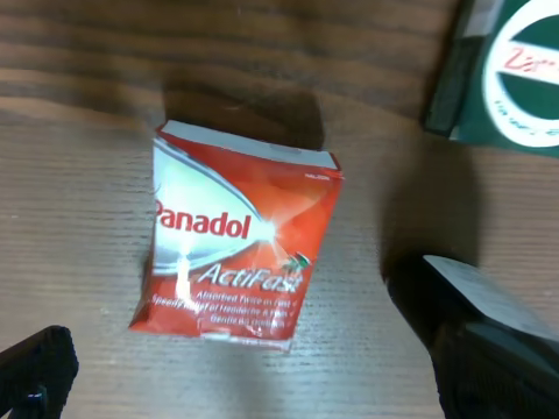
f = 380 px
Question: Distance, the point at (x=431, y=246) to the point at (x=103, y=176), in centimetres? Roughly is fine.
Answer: About 16 centimetres.

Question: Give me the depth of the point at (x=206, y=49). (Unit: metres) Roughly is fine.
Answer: About 0.15 metres.

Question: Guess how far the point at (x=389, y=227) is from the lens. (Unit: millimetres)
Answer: About 188 millimetres.

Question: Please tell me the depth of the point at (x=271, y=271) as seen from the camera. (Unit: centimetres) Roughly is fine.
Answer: About 14 centimetres.

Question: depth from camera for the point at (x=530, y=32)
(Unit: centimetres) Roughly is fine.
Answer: About 14 centimetres.

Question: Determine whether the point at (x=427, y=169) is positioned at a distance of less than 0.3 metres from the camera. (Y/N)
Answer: Y.

